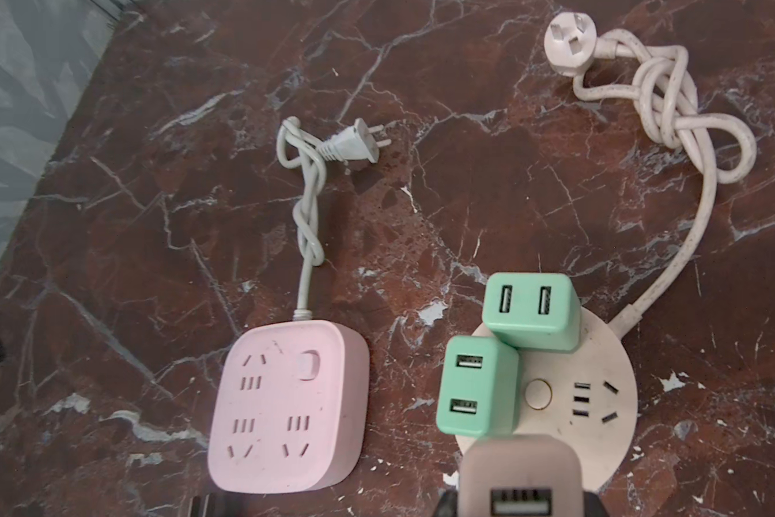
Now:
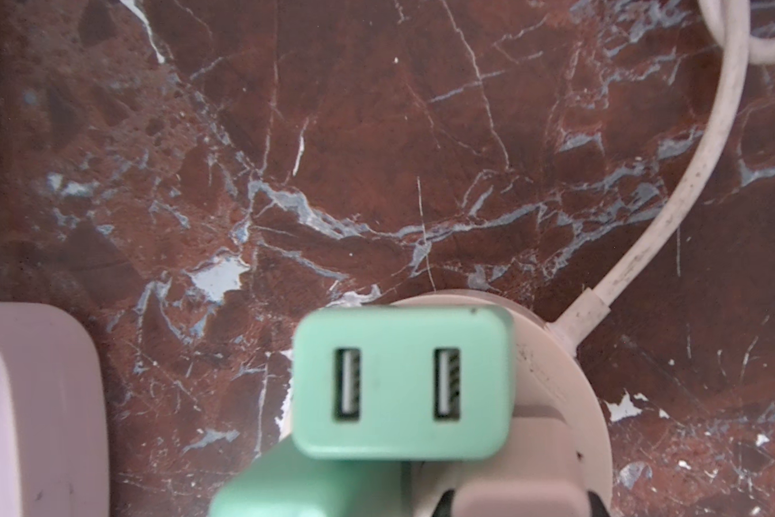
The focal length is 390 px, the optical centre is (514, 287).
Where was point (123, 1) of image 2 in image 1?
[402, 188]
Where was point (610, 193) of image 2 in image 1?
[650, 252]
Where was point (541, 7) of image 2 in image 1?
[603, 164]
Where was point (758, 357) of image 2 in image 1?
[765, 345]
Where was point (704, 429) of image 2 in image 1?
[733, 396]
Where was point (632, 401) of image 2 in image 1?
[677, 377]
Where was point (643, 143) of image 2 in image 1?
[668, 223]
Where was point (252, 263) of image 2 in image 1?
[449, 304]
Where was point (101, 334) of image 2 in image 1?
[371, 344]
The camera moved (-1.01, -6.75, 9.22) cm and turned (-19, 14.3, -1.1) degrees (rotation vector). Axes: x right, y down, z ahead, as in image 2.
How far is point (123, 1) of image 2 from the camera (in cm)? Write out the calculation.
In image 1: (402, 188)
Lens distortion: small, but non-square pixels can throw off triangulation
Estimated depth ~ 14.5 cm
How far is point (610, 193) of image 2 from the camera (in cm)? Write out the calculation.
In image 1: (650, 252)
Lens distortion: small
Without the rotation = (650, 252) rotated by (19, -14.3, 1.1) degrees = (556, 120)
Parallax in y = 120 - 193 = -73 px
Pixels from centre = 120 - 287 = -167 px
Depth = (focal length * move down - pixels from centre * move ahead) / parallax = (390 * (-6.75) - (-167) * 9.22) / (-73) = (-2632.5 - (-1539.74)) / (-73) = -1092.76 / (-73) = 15.0 cm
